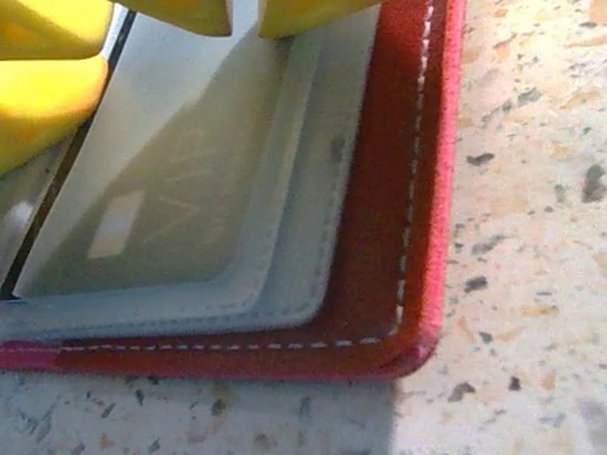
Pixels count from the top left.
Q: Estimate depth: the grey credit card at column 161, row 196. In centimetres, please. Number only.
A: 9.0
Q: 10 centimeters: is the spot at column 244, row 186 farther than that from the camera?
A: No.
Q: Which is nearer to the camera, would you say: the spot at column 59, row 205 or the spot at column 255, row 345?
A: spot at column 255, row 345
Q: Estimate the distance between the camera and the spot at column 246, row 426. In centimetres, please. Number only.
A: 6.9
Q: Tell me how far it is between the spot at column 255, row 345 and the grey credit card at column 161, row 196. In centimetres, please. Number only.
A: 3.1
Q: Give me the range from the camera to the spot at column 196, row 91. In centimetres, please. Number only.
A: 9.9
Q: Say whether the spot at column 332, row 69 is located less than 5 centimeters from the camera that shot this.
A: No.
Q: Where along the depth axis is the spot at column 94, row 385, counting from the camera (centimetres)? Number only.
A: 8.6
